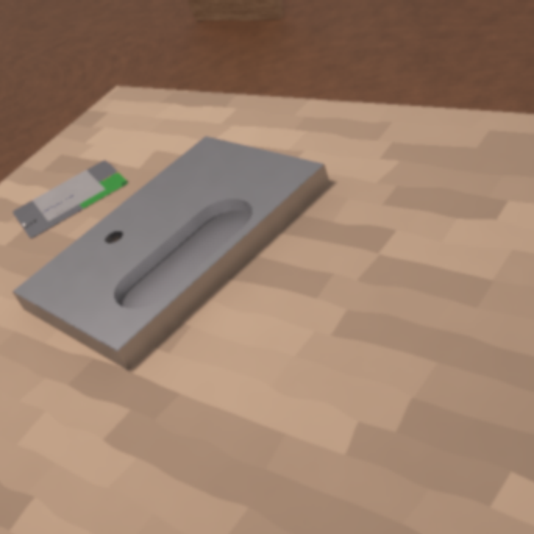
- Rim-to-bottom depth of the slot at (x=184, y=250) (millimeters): 10 mm
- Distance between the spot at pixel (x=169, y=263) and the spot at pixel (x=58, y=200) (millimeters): 162 mm
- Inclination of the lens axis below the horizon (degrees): 37 deg
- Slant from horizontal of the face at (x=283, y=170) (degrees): 0 deg
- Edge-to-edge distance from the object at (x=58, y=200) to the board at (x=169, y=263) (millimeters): 42 mm
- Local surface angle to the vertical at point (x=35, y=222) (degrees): 90 deg
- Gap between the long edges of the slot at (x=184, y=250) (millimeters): 42 mm
